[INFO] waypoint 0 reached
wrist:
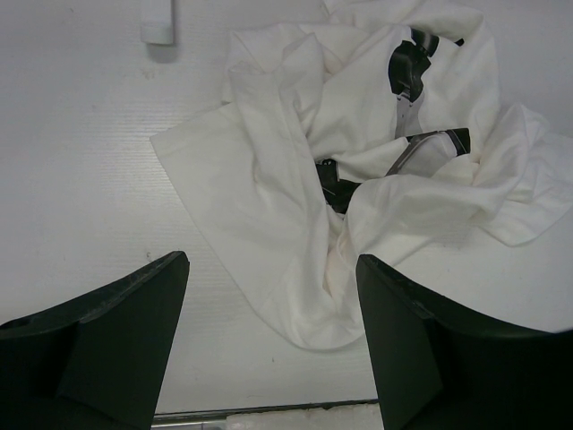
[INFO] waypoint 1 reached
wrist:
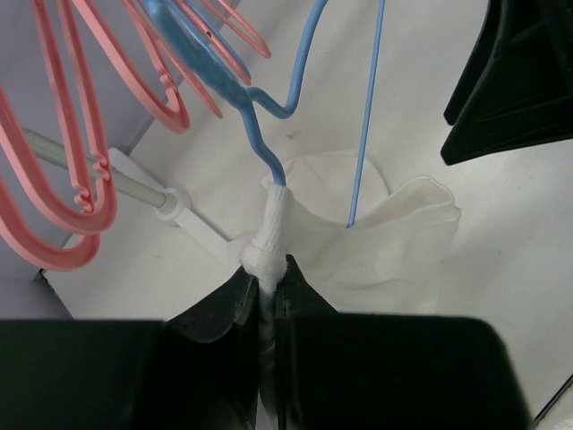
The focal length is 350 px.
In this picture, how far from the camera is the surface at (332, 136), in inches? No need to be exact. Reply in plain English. I'd estimate 20 inches.
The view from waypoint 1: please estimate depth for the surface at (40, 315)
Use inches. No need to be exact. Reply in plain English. Its depth is about 25 inches.
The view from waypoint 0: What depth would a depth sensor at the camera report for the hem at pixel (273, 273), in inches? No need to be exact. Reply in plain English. Depth: 13 inches.
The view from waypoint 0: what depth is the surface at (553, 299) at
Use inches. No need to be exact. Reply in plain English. 15 inches, roughly.
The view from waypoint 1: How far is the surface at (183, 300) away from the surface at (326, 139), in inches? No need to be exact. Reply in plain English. 13 inches or so.
